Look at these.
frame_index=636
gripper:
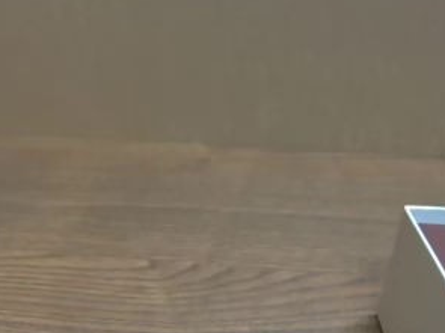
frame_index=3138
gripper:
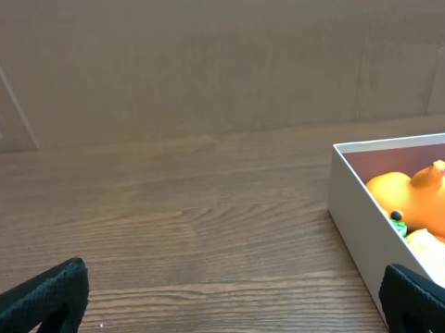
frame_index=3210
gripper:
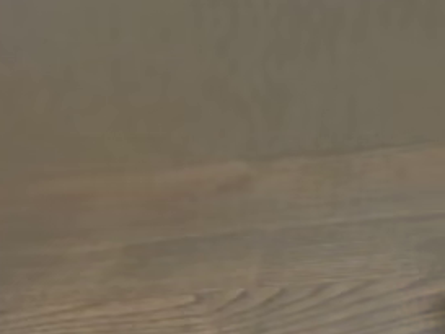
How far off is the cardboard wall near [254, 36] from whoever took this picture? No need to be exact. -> Roughly 56 cm
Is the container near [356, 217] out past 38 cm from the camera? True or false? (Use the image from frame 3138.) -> False
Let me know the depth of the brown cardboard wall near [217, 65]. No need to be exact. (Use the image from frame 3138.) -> Roughly 54 cm
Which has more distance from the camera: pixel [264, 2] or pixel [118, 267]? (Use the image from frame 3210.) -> Pixel [264, 2]
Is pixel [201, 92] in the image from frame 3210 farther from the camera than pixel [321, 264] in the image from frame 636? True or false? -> True
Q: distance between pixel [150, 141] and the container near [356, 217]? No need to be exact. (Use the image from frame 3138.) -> Roughly 45 cm
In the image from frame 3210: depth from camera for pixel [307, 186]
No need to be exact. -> Roughly 53 cm
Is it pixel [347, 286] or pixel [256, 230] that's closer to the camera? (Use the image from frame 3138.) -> Pixel [347, 286]
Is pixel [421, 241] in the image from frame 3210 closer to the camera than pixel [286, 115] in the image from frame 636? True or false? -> True
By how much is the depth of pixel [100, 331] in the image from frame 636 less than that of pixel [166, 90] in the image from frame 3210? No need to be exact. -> 27 cm
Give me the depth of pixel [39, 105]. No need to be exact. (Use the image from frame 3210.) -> Roughly 62 cm
